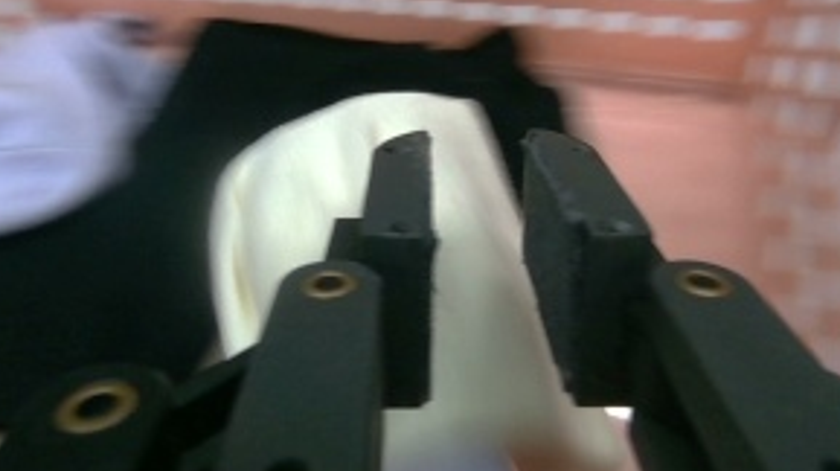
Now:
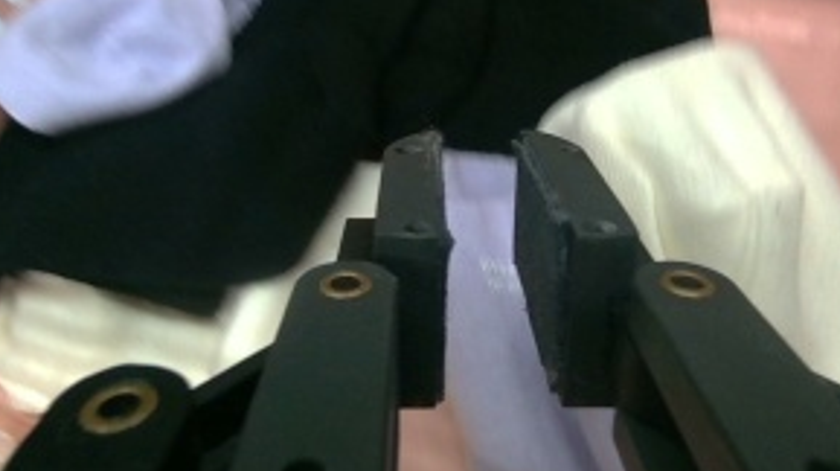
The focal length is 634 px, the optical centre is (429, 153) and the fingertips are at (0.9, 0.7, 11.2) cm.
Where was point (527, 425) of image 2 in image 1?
out of view
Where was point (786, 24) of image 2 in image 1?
[633, 125]
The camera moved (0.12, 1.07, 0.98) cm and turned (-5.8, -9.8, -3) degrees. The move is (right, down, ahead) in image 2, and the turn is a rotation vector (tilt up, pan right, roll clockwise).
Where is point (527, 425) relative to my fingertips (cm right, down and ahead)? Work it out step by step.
Match in image 1: out of view, so can't triangulate
Depth ≈ 12.6 cm
Right of the camera = (x − centre x) × depth / focal length = (527 − 429) × 12.6 / 634 = 1.9 cm
Down from the camera = (y − centre y) × depth / focal length = (425 − 153) × 12.6 / 634 = 5.4 cm
From the fingertips = (right, down, depth) − fingertips = (1.9, 5.4, 12.6) − (0.9, 0.7, 11.2) = (1.0, 4.7, 1.4) cm
Would closing now pinch that exact spot? no
